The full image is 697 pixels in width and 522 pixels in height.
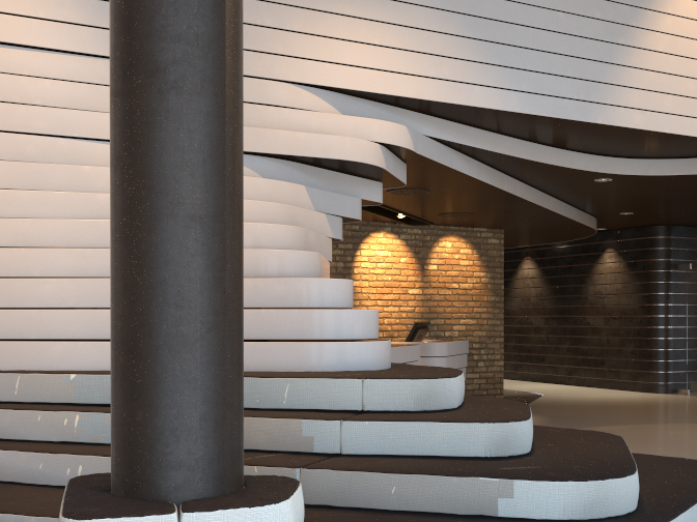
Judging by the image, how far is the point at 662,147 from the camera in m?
9.02

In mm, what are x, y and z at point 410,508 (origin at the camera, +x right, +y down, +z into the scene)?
(260, 1044, 3789)

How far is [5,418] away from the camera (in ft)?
15.8

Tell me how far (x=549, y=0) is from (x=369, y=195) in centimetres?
222

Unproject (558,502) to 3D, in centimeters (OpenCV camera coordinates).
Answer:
(85, 98, 361)

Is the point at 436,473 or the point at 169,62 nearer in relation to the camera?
the point at 169,62

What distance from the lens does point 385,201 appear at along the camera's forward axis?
10408mm

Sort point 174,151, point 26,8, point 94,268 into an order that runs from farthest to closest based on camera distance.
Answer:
point 26,8, point 94,268, point 174,151

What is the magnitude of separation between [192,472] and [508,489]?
65.1 inches

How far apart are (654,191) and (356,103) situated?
17.0 feet

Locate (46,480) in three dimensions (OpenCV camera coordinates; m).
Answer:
(-1.48, 1.07, 4.46)

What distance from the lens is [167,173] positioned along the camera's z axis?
2.50m

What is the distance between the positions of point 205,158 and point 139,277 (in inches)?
14.5

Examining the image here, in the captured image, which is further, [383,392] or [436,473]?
[383,392]

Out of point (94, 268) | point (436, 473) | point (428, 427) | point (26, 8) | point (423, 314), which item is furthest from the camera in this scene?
point (423, 314)

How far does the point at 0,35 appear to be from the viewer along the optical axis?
5.73 m

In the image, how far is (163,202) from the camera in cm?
250

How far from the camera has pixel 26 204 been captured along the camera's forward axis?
5593 mm

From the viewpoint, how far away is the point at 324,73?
22.1ft

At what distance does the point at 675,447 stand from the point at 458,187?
3287 millimetres

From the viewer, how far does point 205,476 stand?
2.48 m

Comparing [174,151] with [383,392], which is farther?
[383,392]

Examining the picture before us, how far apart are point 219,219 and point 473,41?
5235 millimetres
